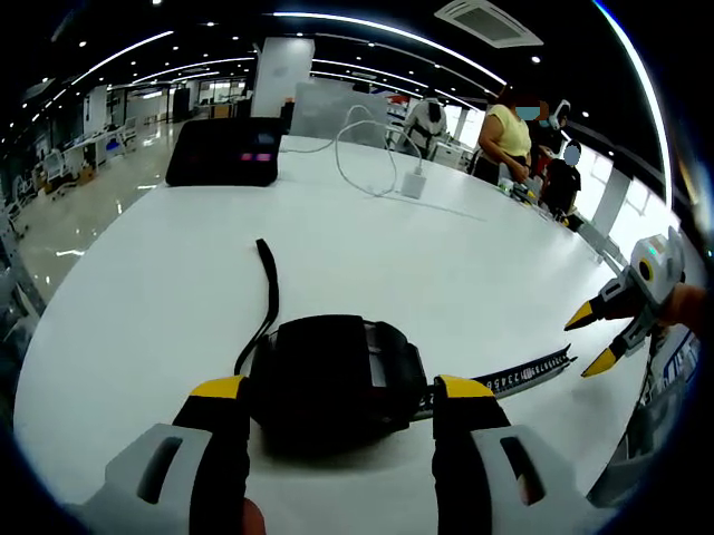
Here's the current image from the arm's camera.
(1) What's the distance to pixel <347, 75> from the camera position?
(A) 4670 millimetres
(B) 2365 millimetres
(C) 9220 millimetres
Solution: A
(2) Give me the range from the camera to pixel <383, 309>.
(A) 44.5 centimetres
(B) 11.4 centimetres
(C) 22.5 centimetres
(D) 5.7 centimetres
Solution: C
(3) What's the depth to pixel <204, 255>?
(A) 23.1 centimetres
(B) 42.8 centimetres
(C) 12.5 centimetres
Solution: A
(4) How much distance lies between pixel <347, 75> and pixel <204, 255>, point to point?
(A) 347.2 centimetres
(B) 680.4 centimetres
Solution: B
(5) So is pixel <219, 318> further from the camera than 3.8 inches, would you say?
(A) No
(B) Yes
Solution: B
